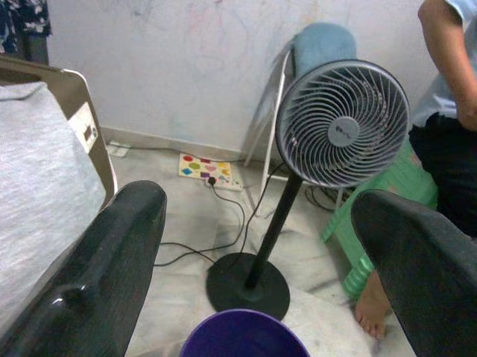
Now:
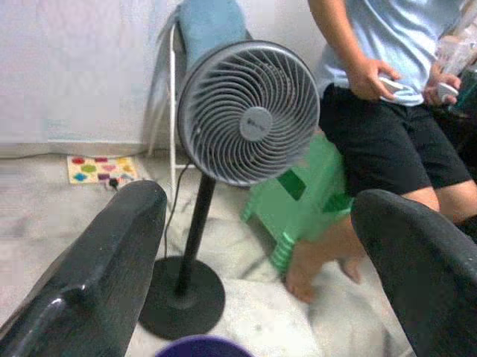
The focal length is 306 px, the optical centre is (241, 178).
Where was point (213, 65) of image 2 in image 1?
[312, 77]
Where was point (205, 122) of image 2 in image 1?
[298, 124]
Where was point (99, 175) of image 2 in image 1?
[201, 173]
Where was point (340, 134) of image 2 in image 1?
[438, 164]
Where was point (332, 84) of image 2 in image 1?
[436, 113]
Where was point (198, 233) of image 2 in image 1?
[276, 231]
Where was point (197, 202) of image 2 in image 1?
[279, 202]
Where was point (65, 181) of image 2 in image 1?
[175, 172]
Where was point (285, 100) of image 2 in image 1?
[374, 113]
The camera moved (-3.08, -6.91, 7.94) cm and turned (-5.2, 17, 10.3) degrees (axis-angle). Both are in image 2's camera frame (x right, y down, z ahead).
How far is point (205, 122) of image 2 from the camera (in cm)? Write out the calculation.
Same point in image 1: (298, 124)
Lens distortion: small
With the camera's turn undone = (298, 124) rotated by (5.2, -17, -10.3) degrees = (194, 94)
Disparity in y = 94 - 122 = -28 px
Pixels from centre = 94 - 178 = -84 px
Depth = (focal length × move down - pixels from centre × move ahead) / disparity = (306 × (-6.91) - (-84) × 7.94) / (-28) = (-2114.46 - (-666.96)) / (-28) = -1447.5 / (-28) = 51.7 cm
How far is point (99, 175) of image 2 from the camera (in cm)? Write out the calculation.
Same point in image 1: (201, 173)
Lens distortion: small
With the camera's turn undone = (201, 173) rotated by (5.2, -17, -10.3) degrees = (99, 160)
Disparity in y = 160 - 175 = -15 px
Pixels from centre = 160 - 178 = -18 px
Depth = (focal length × move down - pixels from centre × move ahead) / disparity = (306 × (-6.91) - (-18) × 7.94) / (-15) = (-2114.46 - (-142.92)) / (-15) = -1971.54 / (-15) = 131.4 cm
